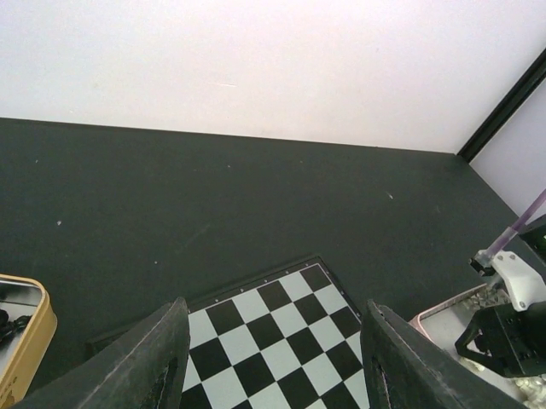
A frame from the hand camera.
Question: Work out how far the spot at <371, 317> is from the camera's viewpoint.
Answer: Estimated at 8.5 centimetres.

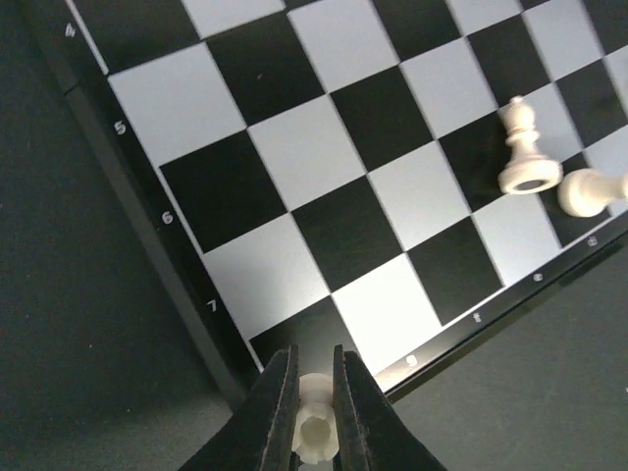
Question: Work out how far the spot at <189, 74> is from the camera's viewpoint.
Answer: Estimated at 12.5 centimetres.

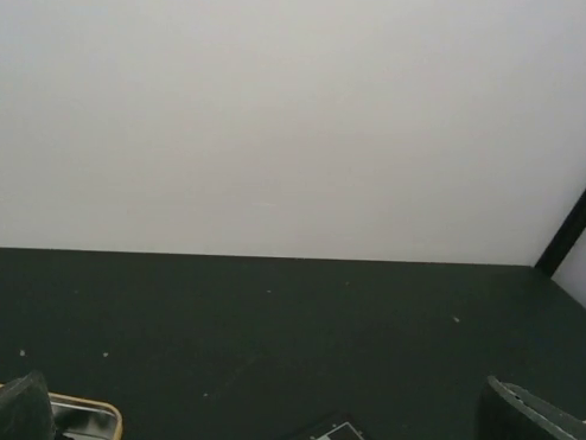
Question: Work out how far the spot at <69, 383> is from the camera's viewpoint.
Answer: Estimated at 45.0 centimetres.

